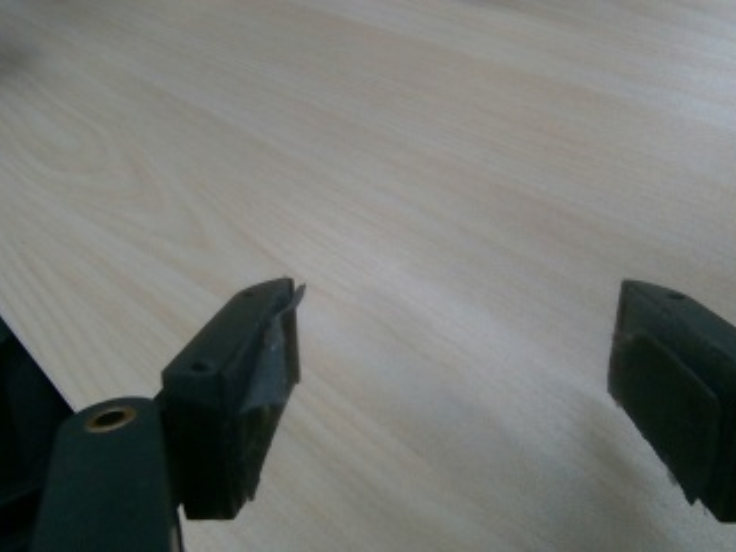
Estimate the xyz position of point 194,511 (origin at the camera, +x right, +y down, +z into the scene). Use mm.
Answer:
(-24, 33, 72)

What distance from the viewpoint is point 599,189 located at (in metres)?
0.153

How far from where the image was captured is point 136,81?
0.255 meters

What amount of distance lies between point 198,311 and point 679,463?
0.139 m

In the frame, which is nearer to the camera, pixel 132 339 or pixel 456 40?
pixel 132 339

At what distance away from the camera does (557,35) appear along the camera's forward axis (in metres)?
0.198

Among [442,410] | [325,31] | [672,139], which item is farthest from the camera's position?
[325,31]

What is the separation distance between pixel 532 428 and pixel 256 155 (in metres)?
0.145

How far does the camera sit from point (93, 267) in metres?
0.189

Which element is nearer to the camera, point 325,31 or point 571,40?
point 571,40

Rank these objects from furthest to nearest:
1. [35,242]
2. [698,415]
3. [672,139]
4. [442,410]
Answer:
[35,242] → [672,139] → [442,410] → [698,415]

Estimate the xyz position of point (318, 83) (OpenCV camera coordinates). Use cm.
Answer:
(-2.1, -8.3, 21.8)

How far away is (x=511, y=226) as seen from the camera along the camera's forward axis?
0.504 feet

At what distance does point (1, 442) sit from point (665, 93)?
0.258 m

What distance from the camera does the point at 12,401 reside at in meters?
0.185

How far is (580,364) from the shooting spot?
12.5 centimetres

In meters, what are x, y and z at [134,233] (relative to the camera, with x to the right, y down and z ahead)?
(-0.087, -0.016, 0.194)

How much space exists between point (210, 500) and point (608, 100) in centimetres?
17.6

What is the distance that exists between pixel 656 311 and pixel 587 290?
0.060m

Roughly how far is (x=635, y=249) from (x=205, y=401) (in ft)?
0.406

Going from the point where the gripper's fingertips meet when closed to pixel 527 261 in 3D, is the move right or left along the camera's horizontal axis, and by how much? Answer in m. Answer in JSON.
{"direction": "right", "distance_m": 0.030}

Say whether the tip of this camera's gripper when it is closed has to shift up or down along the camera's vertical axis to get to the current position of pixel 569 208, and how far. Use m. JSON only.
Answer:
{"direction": "up", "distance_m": 0.028}

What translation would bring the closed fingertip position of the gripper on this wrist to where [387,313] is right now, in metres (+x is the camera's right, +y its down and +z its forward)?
(-0.012, 0.005, 0.037)

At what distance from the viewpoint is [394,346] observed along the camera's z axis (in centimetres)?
14.2

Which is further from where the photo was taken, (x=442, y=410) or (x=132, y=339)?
(x=132, y=339)

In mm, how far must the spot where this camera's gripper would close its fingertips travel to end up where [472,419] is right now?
34

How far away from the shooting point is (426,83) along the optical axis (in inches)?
7.92
